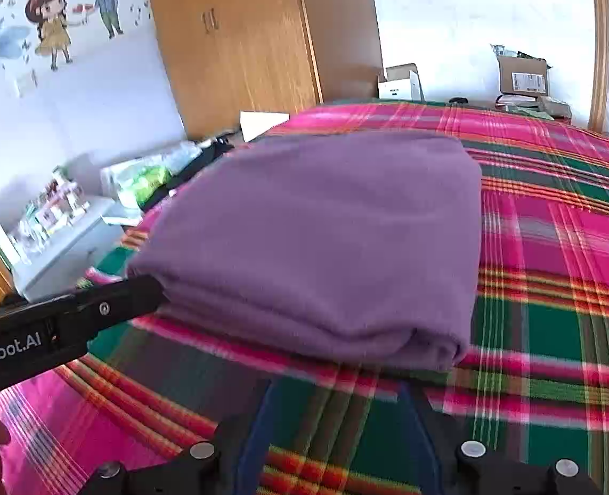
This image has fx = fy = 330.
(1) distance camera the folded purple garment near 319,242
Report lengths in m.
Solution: The depth is 0.169 m.
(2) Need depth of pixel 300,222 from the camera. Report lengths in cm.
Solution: Its depth is about 18.2 cm.
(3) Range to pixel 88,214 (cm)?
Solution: Depth: 86.1 cm.
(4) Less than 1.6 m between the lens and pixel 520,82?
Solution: Yep
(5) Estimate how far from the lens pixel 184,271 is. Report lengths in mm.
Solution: It's 159 mm away.
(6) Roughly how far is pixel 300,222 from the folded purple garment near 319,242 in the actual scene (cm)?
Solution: Close to 2.0 cm.
